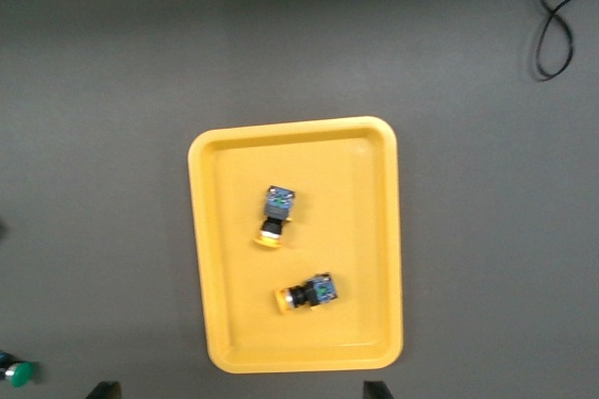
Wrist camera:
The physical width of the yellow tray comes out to 26.7 centimetres.
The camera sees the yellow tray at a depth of 54.8 centimetres.
